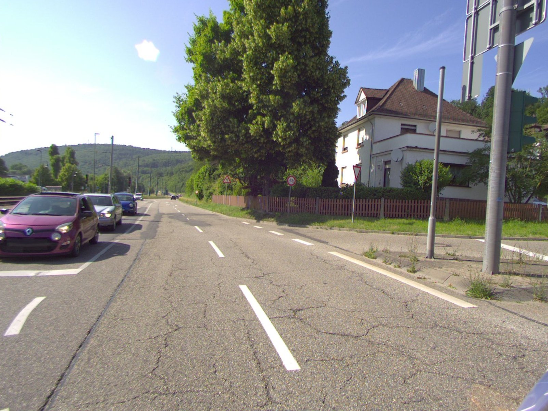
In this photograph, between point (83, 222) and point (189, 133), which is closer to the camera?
point (83, 222)

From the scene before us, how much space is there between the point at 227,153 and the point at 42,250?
1419 centimetres

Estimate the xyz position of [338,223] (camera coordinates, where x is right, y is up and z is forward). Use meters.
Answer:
(3.17, -0.85, 16.61)

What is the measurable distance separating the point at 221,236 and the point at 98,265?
566 cm

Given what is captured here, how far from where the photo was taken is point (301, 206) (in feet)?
65.8

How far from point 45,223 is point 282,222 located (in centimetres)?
1234

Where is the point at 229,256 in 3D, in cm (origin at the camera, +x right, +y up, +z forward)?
(-109, -123, 853)

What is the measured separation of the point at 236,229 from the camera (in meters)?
15.4

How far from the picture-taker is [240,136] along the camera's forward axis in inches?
732

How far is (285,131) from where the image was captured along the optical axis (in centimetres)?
1840

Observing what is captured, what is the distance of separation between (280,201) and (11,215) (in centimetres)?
1474

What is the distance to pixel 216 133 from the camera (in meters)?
18.8

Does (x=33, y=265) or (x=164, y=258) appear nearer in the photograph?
(x=33, y=265)

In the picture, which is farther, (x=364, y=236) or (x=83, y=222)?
(x=364, y=236)

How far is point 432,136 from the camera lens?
71.0 ft

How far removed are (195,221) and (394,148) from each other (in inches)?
549

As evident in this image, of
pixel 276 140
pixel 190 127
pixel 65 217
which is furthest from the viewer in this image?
pixel 190 127

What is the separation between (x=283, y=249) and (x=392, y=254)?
3077mm

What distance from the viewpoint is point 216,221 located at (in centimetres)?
2025

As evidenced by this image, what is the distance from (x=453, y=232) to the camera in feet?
46.8

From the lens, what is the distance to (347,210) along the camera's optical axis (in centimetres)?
1858

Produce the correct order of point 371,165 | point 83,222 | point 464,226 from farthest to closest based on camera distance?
point 371,165
point 464,226
point 83,222

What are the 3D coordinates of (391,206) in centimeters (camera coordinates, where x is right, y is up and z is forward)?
(625, -4, 1776)
